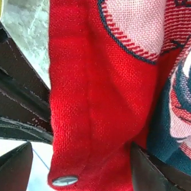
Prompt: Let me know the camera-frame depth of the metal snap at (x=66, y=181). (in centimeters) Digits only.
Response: 11.7

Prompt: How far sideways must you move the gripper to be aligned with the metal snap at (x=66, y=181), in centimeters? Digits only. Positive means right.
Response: -0.6

